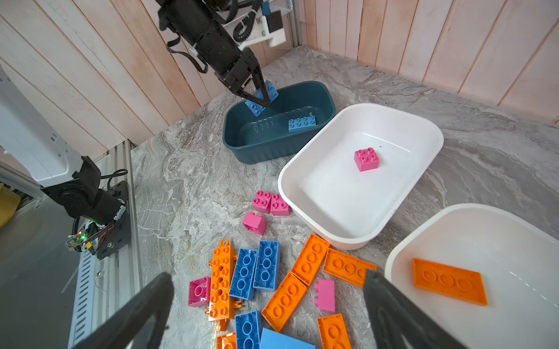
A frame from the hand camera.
Select the object closer to the gripper's fingertips: the dark teal container seen at (x=243, y=136) or the orange lego seen at (x=451, y=281). Answer: The orange lego.
which one's farther from the fingertips, the white rounded plastic tub seen at (x=346, y=201) or the orange brick seen at (x=286, y=298)? Answer: The white rounded plastic tub.
